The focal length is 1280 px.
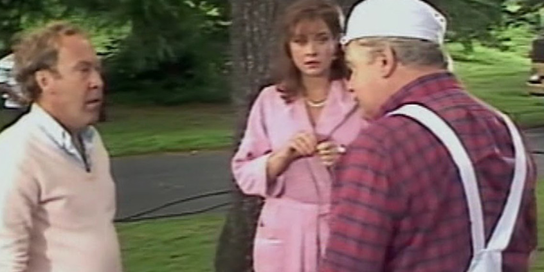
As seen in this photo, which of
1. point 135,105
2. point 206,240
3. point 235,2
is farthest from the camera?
point 135,105

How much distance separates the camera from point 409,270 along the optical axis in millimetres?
2701

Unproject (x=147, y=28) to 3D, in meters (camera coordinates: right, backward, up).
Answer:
(-1.80, -18.51, 1.55)

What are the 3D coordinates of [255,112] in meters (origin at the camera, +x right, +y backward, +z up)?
(-0.05, -4.22, 0.08)

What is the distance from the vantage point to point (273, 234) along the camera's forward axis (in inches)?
164

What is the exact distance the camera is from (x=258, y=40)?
583cm

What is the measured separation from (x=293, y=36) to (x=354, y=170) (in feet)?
5.00

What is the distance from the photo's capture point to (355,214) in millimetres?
2665

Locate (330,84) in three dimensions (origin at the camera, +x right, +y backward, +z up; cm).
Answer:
(19, -412, 17)

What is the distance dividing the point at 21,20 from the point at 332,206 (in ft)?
44.8

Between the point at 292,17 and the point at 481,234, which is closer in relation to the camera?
the point at 481,234

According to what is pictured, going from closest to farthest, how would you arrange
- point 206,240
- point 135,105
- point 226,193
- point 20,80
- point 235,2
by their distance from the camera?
point 20,80 → point 235,2 → point 206,240 → point 226,193 → point 135,105

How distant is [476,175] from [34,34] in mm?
1343

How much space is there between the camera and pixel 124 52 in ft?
71.0

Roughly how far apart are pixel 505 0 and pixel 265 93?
49.9 ft

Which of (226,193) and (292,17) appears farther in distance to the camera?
(226,193)

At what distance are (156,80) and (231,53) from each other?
17626 millimetres

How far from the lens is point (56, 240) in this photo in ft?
11.1

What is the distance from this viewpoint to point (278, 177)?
162 inches

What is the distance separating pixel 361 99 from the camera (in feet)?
9.10

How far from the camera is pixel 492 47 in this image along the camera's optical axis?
841 inches

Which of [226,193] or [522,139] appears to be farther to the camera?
[226,193]

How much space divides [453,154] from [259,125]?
5.18ft
